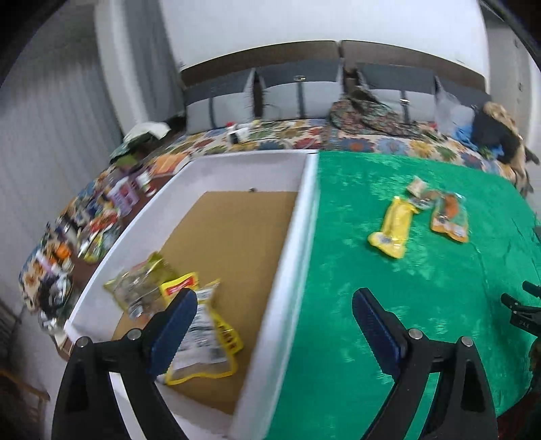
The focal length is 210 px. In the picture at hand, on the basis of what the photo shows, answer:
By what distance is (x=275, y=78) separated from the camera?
1106 millimetres

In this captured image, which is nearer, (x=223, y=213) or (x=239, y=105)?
(x=223, y=213)

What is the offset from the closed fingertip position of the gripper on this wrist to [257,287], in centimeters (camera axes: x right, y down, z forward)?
(-2.3, 4.8, 17.8)

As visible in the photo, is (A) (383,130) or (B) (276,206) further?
(A) (383,130)

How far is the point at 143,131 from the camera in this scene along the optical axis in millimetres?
1179

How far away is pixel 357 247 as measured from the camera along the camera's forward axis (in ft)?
1.11

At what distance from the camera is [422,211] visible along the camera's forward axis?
0.37 meters

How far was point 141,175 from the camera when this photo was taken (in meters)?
0.74

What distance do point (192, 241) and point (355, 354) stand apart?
13.90 inches

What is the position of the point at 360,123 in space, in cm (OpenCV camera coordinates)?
(47.5, -59.5, 95.2)

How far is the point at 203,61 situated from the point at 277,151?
5.034 feet

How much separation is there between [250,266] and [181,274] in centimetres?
13.2

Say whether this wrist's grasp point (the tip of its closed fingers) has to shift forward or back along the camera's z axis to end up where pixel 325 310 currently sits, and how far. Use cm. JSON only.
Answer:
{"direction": "forward", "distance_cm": 14.0}

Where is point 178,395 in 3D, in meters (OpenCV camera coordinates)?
(-0.124, 0.212, 0.190)

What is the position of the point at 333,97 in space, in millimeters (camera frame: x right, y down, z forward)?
(378, -841, 1058)

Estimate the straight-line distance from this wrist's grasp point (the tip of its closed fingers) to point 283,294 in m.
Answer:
0.07

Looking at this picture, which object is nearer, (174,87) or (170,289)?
(170,289)

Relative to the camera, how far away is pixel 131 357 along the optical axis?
0.05 m

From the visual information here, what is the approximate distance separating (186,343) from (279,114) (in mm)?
1339

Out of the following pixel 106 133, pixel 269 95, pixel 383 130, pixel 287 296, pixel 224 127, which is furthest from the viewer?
pixel 106 133

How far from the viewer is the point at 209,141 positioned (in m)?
1.14

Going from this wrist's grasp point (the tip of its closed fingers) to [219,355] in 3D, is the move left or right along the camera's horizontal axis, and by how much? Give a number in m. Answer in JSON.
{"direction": "left", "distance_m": 0.065}

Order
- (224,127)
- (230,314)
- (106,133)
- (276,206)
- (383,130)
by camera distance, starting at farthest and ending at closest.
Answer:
(106,133)
(224,127)
(383,130)
(276,206)
(230,314)

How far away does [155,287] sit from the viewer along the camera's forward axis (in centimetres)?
30.4

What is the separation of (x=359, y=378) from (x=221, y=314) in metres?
0.21

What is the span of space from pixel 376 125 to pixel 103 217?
1.30m

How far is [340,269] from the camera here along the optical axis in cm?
31.4
